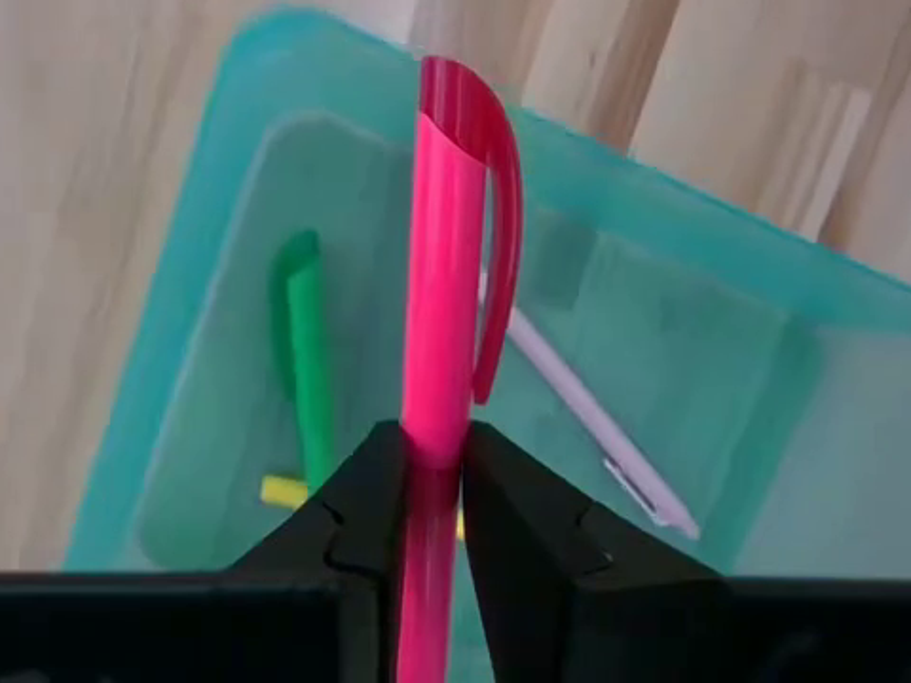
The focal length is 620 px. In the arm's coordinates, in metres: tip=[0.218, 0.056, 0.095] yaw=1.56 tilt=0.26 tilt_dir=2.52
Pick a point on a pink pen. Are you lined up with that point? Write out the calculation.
Pink pen: pixel (441, 285)
Spot straight below the gripper: (372, 359)
Error right in the picture: about -0.002 m
Error up in the picture: about 0.031 m
Picture right, in the arm's axes = (cos(yaw), sin(yaw)) = (cos(1.56), sin(1.56)) = (0.011, 1.000)
Picture up, in the arm's axes = (-sin(yaw), cos(yaw)) = (-1.000, 0.011)
Move = error right * picture right + error up * picture up = -0.002 * (0.011, 1.000) + 0.031 * (-1.000, 0.011) = (-0.031, -0.002) m
New position = tip + move = (0.218, 0.056) + (-0.031, -0.002) = (0.187, 0.054) m
Distance to move = sqrt((-0.031)^2 + (-0.002)^2) = 0.031 m
Lined up (within 0.02 m)? 0.031 >= 0.02, so no
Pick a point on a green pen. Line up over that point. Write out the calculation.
Green pen: pixel (306, 361)
Spot straight below the gripper: (372, 359)
Error right in the picture: about -0.023 m
Error up in the picture: about 0.001 m
Picture right, in the arm's axes = (cos(yaw), sin(yaw)) = (cos(1.56), sin(1.56)) = (0.011, 1.000)
Picture up, in the arm's axes = (-sin(yaw), cos(yaw)) = (-1.000, 0.011)
Move = error right * picture right + error up * picture up = -0.023 * (0.011, 1.000) + 0.001 * (-1.000, 0.011) = (-0.001, -0.023) m
New position = tip + move = (0.218, 0.056) + (-0.001, -0.023) = (0.217, 0.033) m
Distance to move = sqrt((-0.001)^2 + (-0.023)^2) = 0.023 m
Lined up before moving (within 0.02 m)? 0.023 >= 0.02, so no
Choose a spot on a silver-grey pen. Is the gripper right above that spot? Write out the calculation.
Silver-grey pen: pixel (583, 416)
Spot straight below the gripper: (372, 359)
Error right in the picture: about 0.080 m
Error up in the picture: about -0.024 m
Picture right, in the arm's axes = (cos(yaw), sin(yaw)) = (cos(1.56), sin(1.56)) = (0.011, 1.000)
Picture up, in the arm's axes = (-sin(yaw), cos(yaw)) = (-1.000, 0.011)
Move = error right * picture right + error up * picture up = 0.080 * (0.011, 1.000) + (-0.024) * (-1.000, 0.011) = (0.025, 0.080) m
New position = tip + move = (0.218, 0.056) + (0.025, 0.080) = (0.243, 0.136) m
Distance to move = sqrt(0.025^2 + 0.080^2) = 0.084 m
Lined up (within 0.02 m)? 0.084 >= 0.02, so no
